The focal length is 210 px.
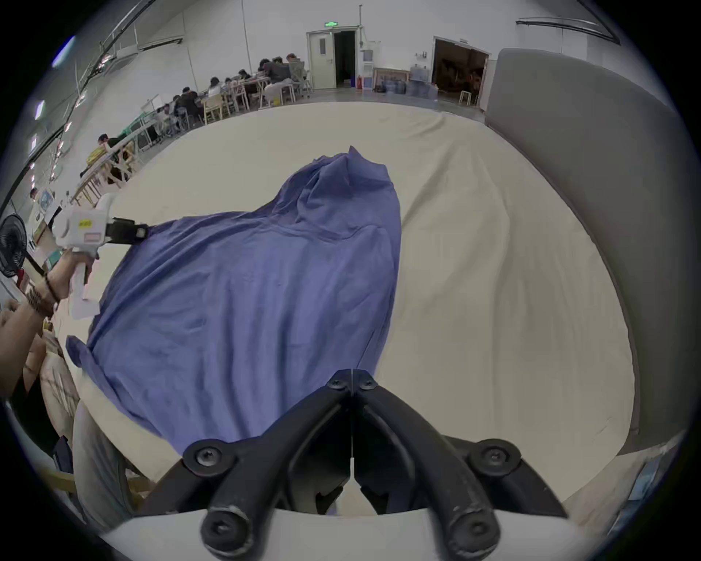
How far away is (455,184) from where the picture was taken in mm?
346

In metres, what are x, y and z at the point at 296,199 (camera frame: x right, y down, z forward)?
(-0.081, -0.121, 0.291)

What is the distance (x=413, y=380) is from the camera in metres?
0.171

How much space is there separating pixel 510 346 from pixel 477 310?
60 millimetres

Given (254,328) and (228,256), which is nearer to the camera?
(254,328)

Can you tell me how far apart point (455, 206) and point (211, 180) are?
0.536m

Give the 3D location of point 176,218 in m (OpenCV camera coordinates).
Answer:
(-0.360, -0.128, 0.319)

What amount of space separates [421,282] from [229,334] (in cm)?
21.4

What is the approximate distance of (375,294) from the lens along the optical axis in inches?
8.35

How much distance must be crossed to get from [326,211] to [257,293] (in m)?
0.145

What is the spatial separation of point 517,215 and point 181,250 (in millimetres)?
590

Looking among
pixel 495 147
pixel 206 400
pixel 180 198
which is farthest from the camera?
pixel 495 147

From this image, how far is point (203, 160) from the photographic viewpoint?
1.624ft

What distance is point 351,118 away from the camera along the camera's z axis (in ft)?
1.993

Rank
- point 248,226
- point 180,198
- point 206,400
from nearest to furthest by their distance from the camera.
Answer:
point 206,400, point 248,226, point 180,198

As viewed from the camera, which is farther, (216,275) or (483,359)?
(216,275)

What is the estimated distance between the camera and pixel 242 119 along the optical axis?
0.822 m

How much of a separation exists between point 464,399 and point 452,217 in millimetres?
253

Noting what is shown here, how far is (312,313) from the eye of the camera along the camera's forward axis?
0.195m

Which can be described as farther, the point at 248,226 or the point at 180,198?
the point at 180,198

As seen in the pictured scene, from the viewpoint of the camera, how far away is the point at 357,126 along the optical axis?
543mm

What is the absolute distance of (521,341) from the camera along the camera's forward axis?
0.592ft

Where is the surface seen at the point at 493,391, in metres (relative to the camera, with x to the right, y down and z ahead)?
(0.144, 0.112, 0.156)
